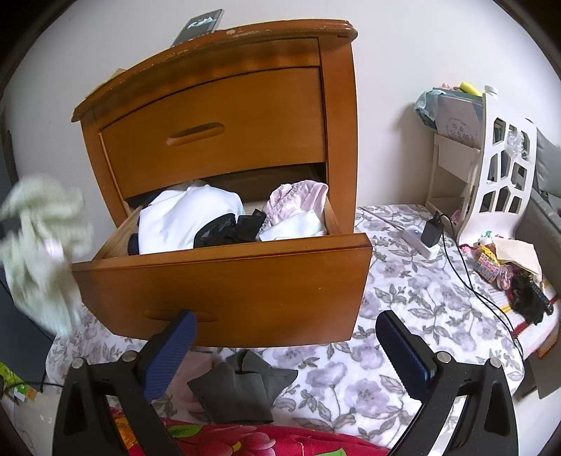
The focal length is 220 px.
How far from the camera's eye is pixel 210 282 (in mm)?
173

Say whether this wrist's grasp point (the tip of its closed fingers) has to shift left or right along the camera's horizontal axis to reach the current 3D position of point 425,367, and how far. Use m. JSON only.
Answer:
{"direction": "right", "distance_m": 0.050}

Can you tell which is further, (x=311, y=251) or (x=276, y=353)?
(x=276, y=353)

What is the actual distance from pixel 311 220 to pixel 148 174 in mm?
288

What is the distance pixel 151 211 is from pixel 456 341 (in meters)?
0.608

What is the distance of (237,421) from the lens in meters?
0.226

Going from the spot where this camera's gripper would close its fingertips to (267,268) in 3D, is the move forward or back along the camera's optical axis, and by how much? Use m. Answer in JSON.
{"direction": "forward", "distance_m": 0.033}

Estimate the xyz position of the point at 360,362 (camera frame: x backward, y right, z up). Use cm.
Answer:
(-32.0, 13.3, -20.0)

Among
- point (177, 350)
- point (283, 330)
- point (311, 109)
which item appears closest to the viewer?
point (177, 350)

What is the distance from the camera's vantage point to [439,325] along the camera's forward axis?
33.5cm

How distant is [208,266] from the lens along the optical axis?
0.161m

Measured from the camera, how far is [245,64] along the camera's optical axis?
0.689 feet

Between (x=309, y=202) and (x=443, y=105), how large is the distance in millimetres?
580

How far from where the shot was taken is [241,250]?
0.161m

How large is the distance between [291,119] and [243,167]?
103 millimetres

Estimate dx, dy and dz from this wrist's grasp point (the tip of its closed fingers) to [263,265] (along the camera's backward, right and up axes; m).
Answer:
(-0.031, -0.016, 0.023)

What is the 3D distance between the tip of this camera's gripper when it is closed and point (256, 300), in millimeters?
63

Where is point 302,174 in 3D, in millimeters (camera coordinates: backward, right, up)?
(-422, 37, 149)

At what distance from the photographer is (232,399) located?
24.9cm

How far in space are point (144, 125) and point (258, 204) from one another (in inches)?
10.94

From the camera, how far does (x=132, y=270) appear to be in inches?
6.51

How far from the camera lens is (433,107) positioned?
1.398ft

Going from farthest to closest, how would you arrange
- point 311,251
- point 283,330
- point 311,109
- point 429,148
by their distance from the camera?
point 429,148 > point 311,109 > point 283,330 > point 311,251

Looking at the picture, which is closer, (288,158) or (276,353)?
(288,158)

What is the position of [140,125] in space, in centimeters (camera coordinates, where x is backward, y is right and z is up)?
(-24.8, -23.3, 19.7)

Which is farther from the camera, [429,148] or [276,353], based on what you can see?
[429,148]

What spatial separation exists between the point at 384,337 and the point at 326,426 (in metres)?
0.275
